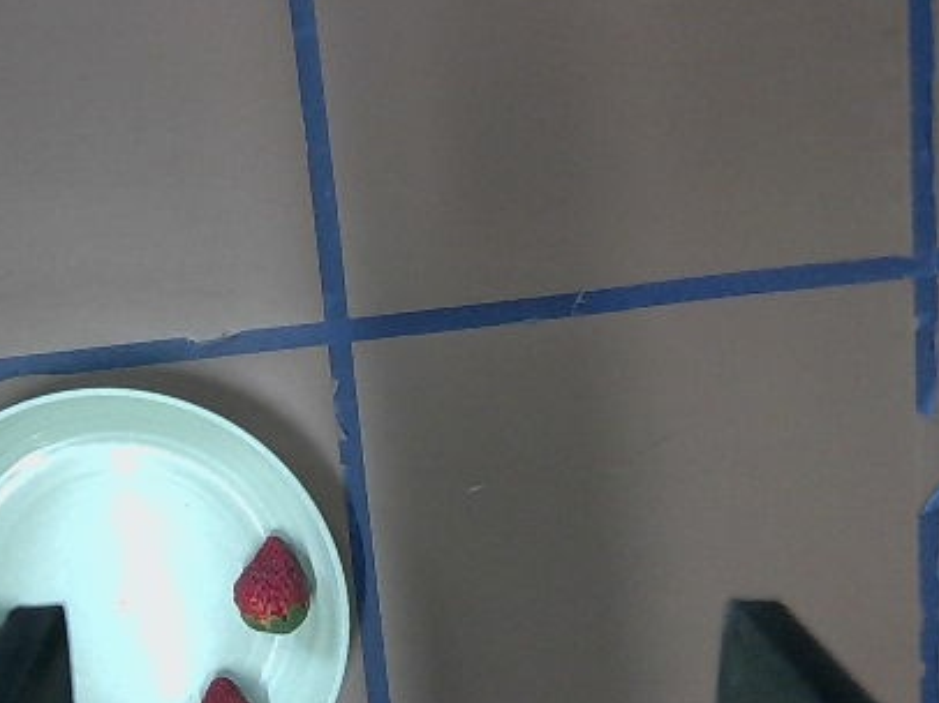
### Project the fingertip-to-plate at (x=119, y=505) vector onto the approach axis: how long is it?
29.0 centimeters

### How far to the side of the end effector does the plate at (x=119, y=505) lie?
10.1 centimeters left

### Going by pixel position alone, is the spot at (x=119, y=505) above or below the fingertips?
above

